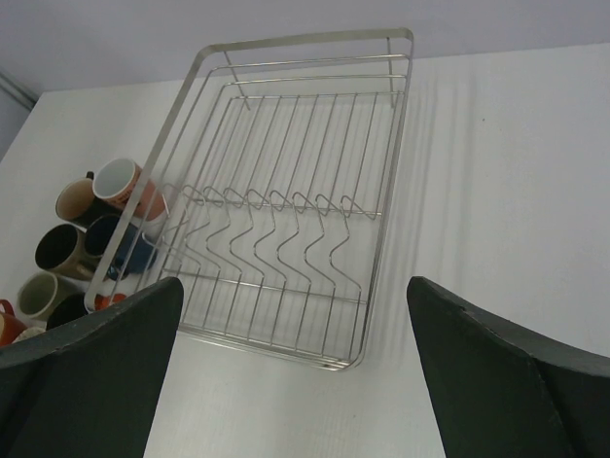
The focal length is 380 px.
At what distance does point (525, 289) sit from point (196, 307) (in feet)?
1.25

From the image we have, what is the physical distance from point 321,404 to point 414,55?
49.9cm

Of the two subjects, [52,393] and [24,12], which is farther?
[24,12]

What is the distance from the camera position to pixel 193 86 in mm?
695

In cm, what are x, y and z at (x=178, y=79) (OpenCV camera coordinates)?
(-23.8, -28.2, 71.4)

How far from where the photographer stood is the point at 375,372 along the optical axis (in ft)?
1.29

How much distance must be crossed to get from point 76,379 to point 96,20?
0.73 meters

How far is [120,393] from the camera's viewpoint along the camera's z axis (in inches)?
3.77

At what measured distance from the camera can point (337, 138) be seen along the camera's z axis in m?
0.55

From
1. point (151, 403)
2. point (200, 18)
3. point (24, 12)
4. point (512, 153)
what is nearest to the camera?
point (151, 403)

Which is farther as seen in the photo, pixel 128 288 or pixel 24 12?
pixel 24 12

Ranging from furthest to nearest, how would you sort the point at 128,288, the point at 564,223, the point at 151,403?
1. the point at 128,288
2. the point at 564,223
3. the point at 151,403

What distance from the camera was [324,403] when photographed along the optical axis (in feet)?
1.29

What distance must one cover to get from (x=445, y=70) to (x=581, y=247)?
1.005 feet

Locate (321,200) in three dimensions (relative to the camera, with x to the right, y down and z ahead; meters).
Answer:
(0.022, -0.037, 0.508)

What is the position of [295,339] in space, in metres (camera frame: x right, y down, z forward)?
(-0.011, 0.126, 0.430)

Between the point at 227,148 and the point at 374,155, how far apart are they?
230 mm

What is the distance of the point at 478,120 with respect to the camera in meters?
0.50

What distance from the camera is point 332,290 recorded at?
446 mm

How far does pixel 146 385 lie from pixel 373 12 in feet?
1.80

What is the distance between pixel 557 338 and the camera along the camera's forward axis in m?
0.37

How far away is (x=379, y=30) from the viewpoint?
19.53 inches

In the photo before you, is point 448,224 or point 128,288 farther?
point 128,288
